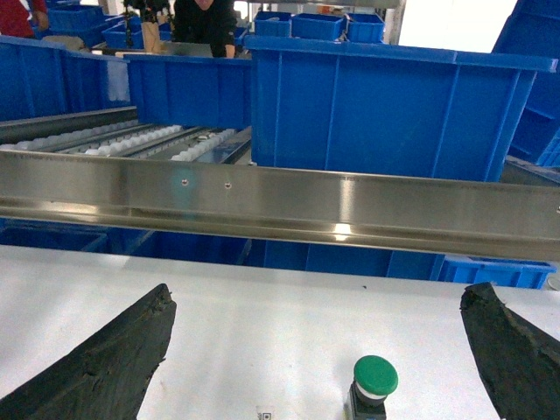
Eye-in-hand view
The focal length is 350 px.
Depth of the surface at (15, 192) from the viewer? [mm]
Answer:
Depth: 483 mm.
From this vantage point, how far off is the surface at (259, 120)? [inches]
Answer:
The depth is 17.2 in.
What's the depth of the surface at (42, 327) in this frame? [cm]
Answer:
It's 43.1 cm away.
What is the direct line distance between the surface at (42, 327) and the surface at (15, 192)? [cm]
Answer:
19.0 cm or so.
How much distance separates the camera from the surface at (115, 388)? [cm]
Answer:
7.5 cm from the camera.
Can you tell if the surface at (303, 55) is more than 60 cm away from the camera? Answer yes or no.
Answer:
no
